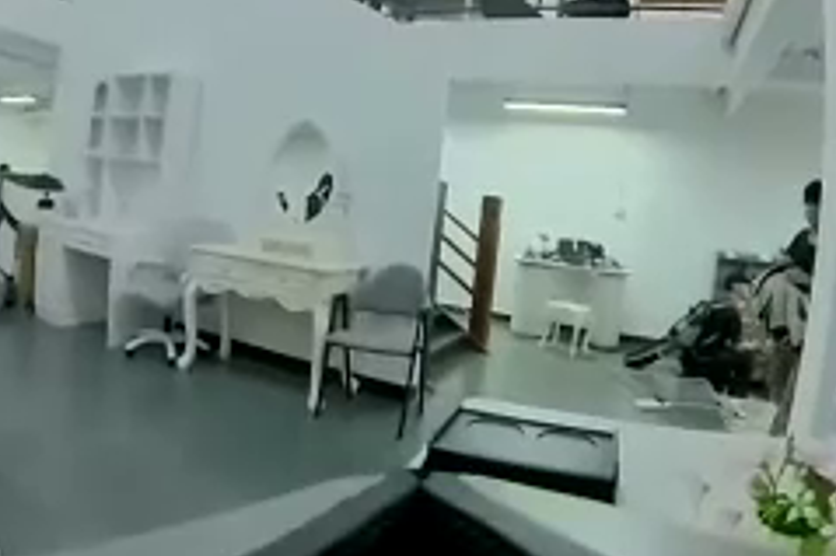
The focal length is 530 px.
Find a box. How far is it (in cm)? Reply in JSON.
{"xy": [519, 449], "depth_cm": 66.2}
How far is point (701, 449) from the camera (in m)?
0.816
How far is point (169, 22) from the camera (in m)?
3.722
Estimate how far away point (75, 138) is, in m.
4.019
